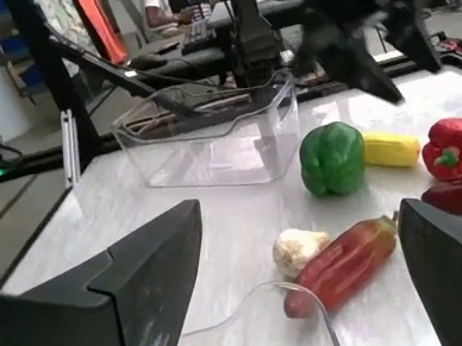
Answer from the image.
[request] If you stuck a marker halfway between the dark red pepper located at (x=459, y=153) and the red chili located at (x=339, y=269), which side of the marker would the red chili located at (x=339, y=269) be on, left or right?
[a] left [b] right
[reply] [a] left
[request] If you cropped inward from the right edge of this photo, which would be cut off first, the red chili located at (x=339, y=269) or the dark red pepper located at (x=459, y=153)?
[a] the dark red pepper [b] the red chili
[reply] [a] the dark red pepper
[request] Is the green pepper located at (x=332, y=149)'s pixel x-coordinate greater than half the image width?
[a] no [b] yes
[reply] [b] yes
